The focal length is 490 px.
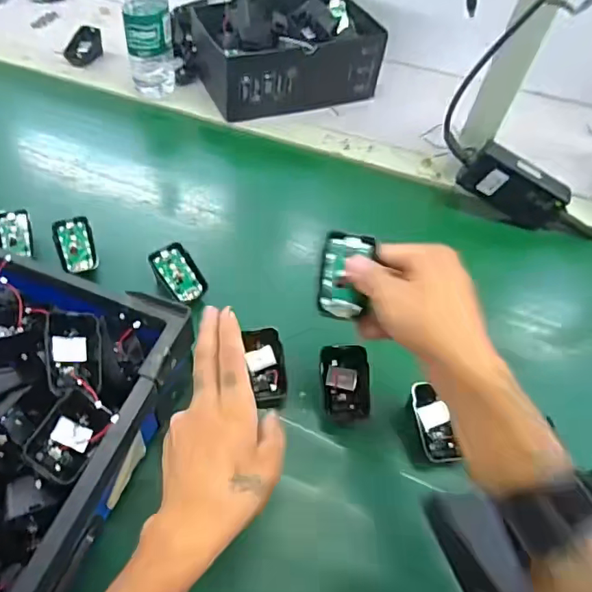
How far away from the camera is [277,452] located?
1.106 ft

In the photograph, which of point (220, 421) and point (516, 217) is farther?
point (516, 217)

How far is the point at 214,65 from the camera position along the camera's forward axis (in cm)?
74.3

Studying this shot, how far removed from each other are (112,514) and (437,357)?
11.07 inches

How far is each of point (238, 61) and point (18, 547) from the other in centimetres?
63.7

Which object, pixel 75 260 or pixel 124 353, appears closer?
pixel 124 353

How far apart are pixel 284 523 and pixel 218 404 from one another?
242 mm

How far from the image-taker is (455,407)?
0.326 metres

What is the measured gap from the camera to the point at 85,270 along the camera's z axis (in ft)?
1.743

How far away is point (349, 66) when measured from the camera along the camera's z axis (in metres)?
0.767

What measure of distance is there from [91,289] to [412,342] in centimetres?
29.0

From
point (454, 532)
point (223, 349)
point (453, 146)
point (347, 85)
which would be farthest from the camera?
point (347, 85)

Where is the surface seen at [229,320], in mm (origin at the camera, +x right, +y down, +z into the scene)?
(-53, 20, 370)

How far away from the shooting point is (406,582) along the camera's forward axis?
1.484 feet

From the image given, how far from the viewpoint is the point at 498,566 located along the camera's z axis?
0.265 metres

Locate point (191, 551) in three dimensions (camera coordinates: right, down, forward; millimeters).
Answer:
(-64, 156, 275)

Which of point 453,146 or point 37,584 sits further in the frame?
point 453,146

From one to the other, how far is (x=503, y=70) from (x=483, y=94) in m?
0.027

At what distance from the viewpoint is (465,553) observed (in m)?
0.266

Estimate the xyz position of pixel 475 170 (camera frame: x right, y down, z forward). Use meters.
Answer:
(0.197, -0.137, 0.631)

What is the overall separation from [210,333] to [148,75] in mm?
562

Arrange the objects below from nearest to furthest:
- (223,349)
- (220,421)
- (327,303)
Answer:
(220,421)
(223,349)
(327,303)

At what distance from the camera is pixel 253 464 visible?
1.032 ft
